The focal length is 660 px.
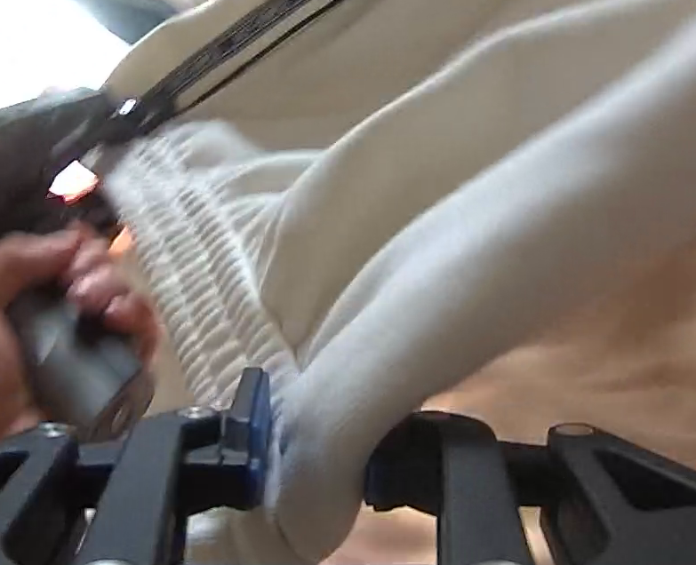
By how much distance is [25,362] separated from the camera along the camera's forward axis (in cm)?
30.1

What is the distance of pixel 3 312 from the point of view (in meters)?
0.310

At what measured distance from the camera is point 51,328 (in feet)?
1.002

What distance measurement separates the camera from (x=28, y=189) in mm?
337

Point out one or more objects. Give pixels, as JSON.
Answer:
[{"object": "cream garment", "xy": [605, 108]}]

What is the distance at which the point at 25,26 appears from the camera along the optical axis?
1.591 metres

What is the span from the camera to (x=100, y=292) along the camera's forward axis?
12.44 inches
